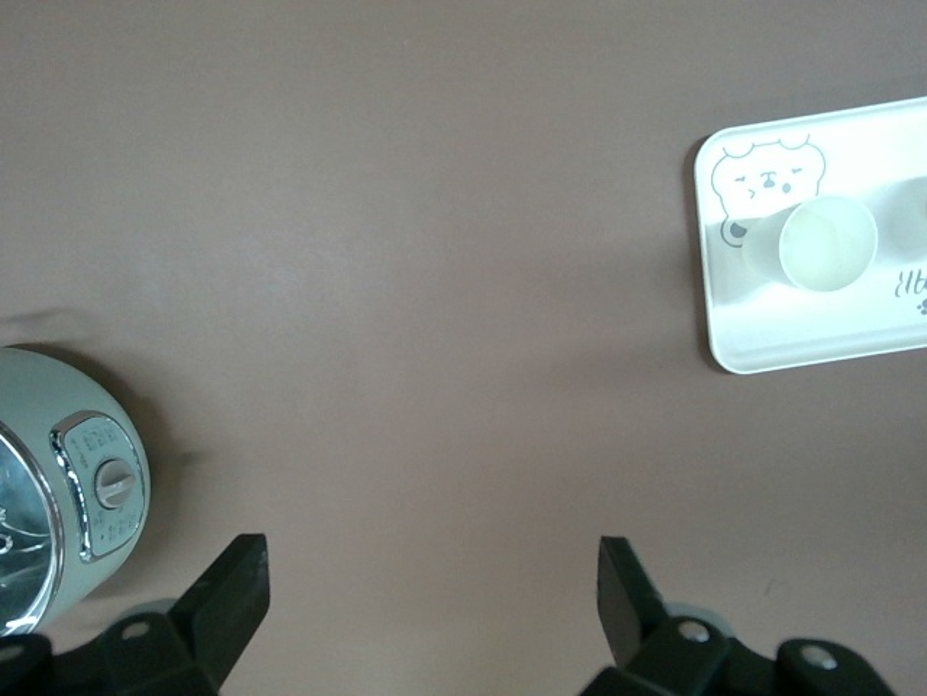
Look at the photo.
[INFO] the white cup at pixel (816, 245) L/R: Right.
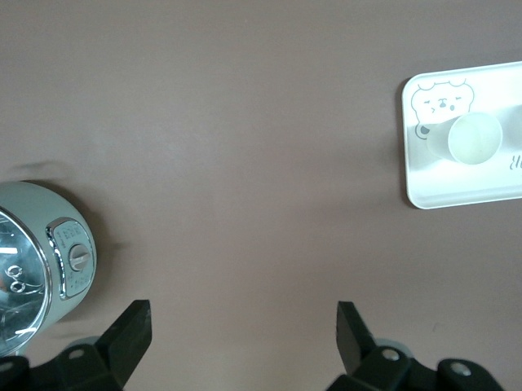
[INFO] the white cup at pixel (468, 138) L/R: Right.
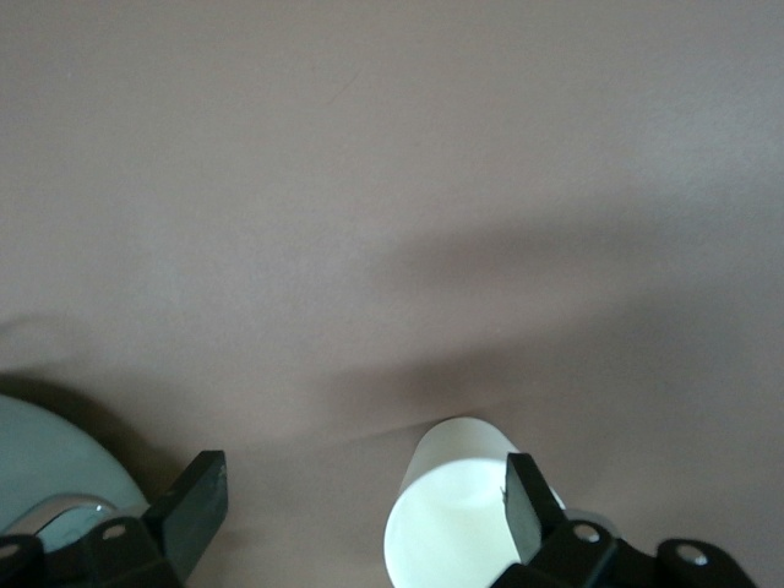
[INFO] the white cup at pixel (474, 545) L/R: Right.
